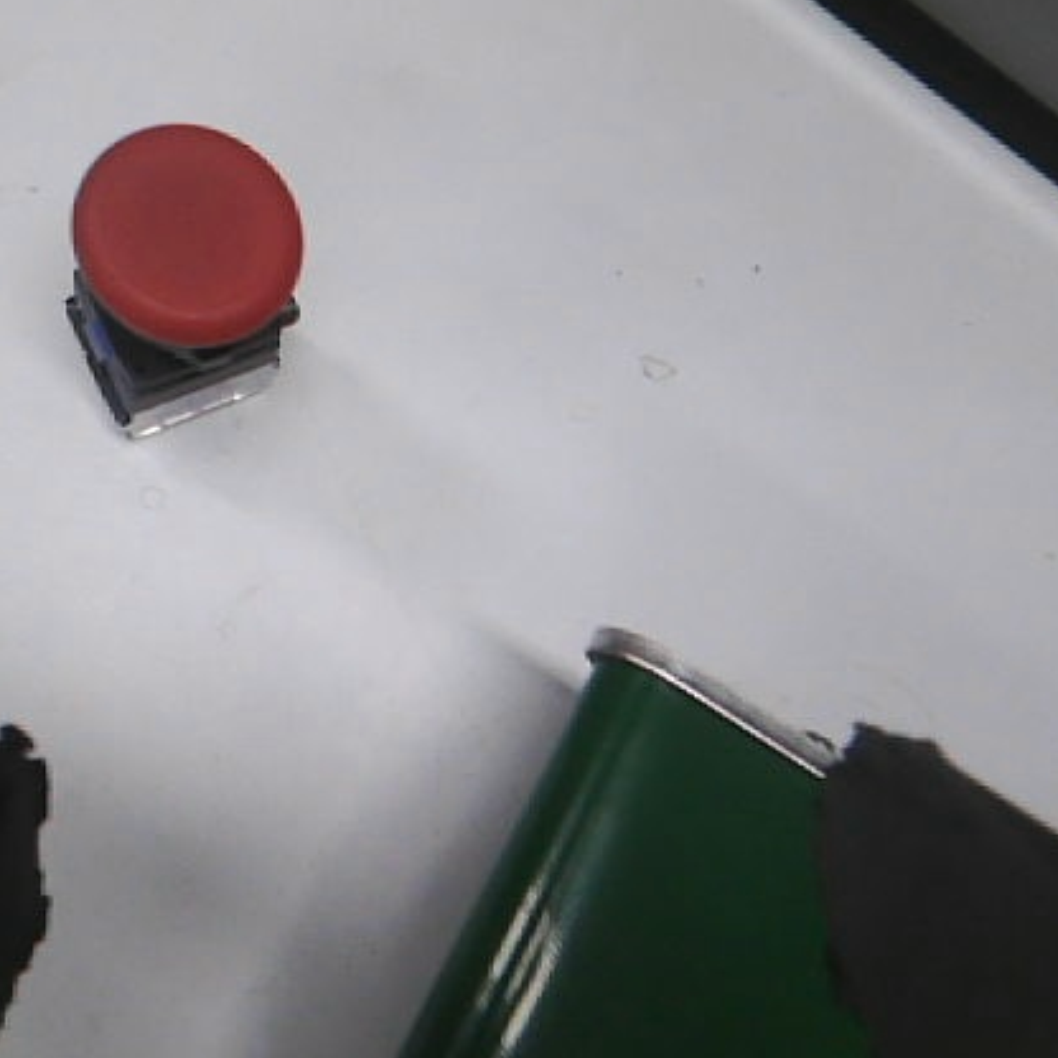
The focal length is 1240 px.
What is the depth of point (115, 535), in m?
0.27
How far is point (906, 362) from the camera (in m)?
0.33
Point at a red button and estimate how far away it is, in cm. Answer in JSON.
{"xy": [189, 232], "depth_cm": 20.9}
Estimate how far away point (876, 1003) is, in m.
0.10
